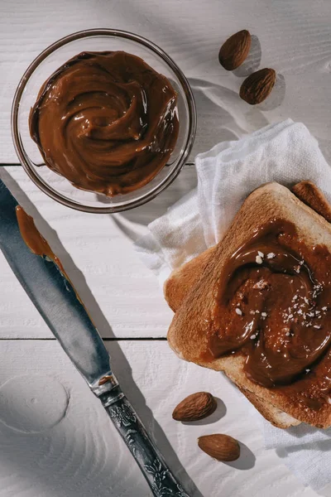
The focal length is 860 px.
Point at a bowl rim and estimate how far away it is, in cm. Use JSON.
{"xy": [26, 157], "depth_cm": 41.9}
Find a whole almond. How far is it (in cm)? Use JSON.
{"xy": [195, 407], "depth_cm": 44.9}
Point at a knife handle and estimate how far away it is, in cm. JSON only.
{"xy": [140, 443], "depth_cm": 44.4}
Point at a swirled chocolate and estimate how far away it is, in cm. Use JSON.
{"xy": [106, 121], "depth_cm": 39.4}
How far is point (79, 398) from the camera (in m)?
0.458
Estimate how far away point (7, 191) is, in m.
0.431
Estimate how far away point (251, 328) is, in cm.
39.6
